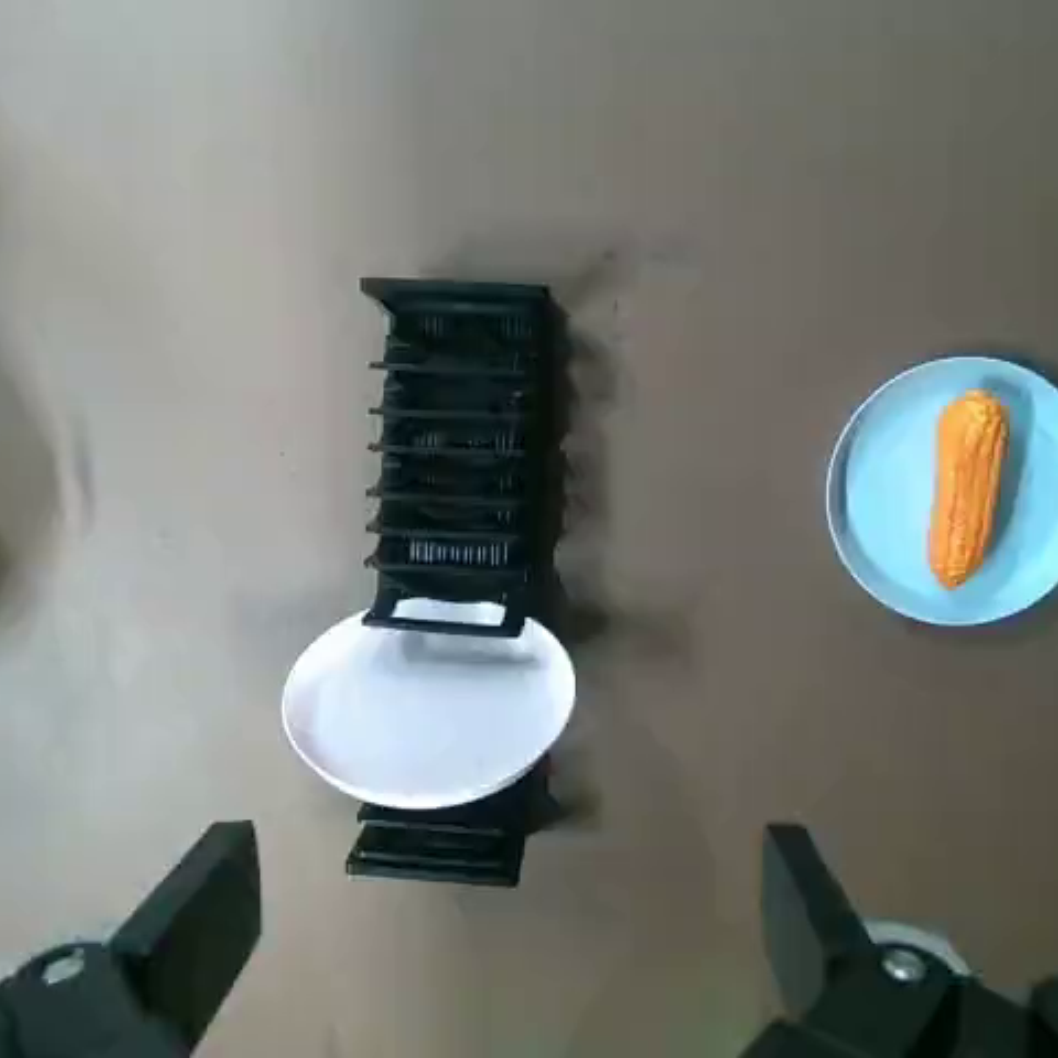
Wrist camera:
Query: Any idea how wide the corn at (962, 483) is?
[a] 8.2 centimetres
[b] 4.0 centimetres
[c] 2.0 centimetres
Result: b
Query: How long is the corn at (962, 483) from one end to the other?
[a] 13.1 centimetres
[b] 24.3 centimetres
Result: a
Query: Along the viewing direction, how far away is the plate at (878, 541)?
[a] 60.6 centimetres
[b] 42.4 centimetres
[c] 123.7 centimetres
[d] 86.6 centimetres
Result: a
